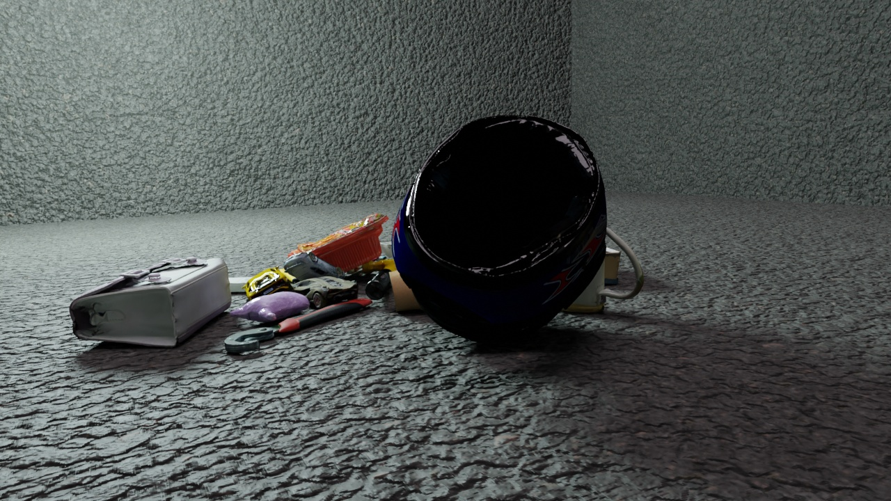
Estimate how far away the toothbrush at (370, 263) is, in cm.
134.0
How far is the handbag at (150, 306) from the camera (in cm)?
90.3
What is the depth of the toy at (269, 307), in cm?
93.1
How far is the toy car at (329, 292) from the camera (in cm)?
103.4
